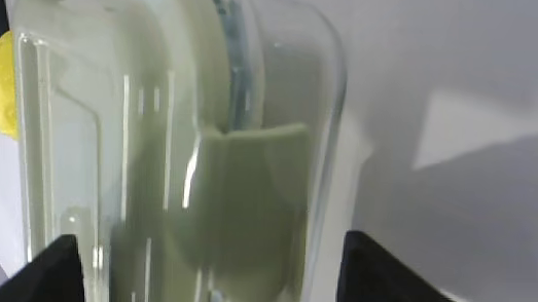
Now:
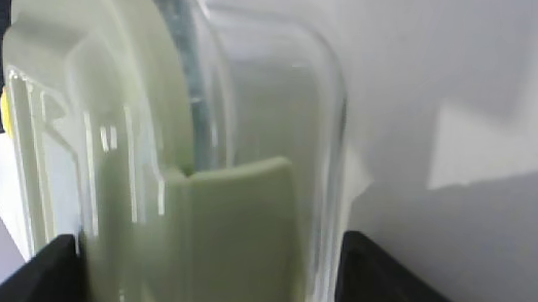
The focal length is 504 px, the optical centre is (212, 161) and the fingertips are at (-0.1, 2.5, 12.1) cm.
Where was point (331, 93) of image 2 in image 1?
[334, 73]
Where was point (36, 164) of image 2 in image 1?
[40, 131]
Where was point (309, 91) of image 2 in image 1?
[312, 73]
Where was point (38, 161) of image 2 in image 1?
[43, 128]
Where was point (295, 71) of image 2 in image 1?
[305, 50]
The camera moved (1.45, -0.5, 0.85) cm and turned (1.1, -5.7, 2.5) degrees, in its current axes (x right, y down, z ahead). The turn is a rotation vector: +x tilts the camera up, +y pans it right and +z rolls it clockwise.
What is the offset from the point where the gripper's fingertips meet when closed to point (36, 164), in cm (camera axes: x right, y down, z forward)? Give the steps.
Match in image 1: (40, 131)
Lens distortion: small
With the camera's turn undone = (40, 131) rotated by (-1.1, 5.7, -2.5) degrees = (94, 148)
Disparity in x = 94 - 36 = 58 px
Pixels from centre = 94 - 212 = -118 px
Depth = (focal length * move right - pixels from centre * move ahead) / disparity = (504 * 1.45 - (-118) * 0.85) / 58 = (730.8 - (-100.3)) / 58 = 831.1 / 58 = 14.3 cm
Right of the camera = (x - centre x) * depth / focal length = (36 - 212) * 14.3 / 504 = -5.0 cm
Down from the camera = (y - centre y) * depth / focal length = (164 - 161) * 14.3 / 504 = 0.1 cm
From the fingertips = (right, down, depth) - fingertips = (-5.0, 0.1, 14.3) - (-0.1, 2.5, 12.1) = (-4.9, -2.4, 2.2) cm
Is that point where the fingertips would close? no
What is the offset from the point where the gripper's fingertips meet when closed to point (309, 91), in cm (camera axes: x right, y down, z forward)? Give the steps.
Match in image 1: (312, 73)
Lens distortion: small
With the camera's turn undone = (312, 73) rotated by (-1.1, 5.7, -2.5) degrees = (361, 75)
Disparity in x = 361 - 309 = 52 px
Pixels from centre = 361 - 212 = 149 px
Depth = (focal length * move right - pixels from centre * move ahead) / disparity = (504 * 1.45 - 149 * 0.85) / 52 = (730.8 - 126.65) / 52 = 604.15 / 52 = 11.6 cm
Right of the camera = (x - centre x) * depth / focal length = (309 - 212) * 11.6 / 504 = 2.2 cm
Down from the camera = (y - centre y) * depth / focal length = (91 - 161) * 11.6 / 504 = -1.6 cm
From the fingertips = (right, down, depth) - fingertips = (2.2, -1.6, 11.6) - (-0.1, 2.5, 12.1) = (2.3, -4.1, -0.5) cm
Is that point where the fingertips would close? no
